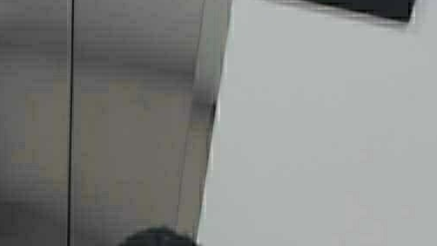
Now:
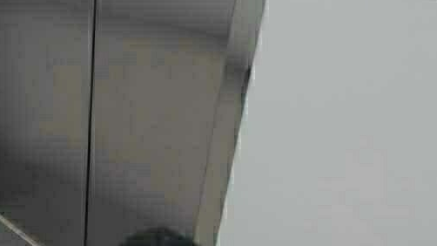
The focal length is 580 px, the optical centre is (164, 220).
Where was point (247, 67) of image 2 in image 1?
[213, 102]
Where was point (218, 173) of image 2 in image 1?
[191, 202]
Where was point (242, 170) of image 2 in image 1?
[213, 198]
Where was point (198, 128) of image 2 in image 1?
[173, 162]
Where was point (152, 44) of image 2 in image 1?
[127, 83]
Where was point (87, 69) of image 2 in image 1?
[65, 109]
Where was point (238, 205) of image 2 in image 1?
[211, 232]
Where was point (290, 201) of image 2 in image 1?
[259, 225]
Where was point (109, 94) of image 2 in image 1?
[87, 133]
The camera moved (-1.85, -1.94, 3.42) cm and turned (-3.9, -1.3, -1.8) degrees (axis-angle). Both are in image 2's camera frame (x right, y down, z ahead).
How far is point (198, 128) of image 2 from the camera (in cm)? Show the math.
In image 1: (173, 162)
Lens distortion: small
Corrected for the turn = (173, 162) rotated by (3.9, 1.3, 1.8) degrees = (189, 122)
Shift in x = 189 - 198 = -9 px, too small to triangulate
Estimated depth ≈ 124.6 cm
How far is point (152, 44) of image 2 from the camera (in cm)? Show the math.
In image 1: (127, 83)
Lens distortion: small
Corrected for the turn = (127, 83) rotated by (3.9, 1.3, 1.8) degrees = (145, 40)
Shift in x = 145 - 152 = -7 px, too small to triangulate
Estimated depth ≈ 125.4 cm
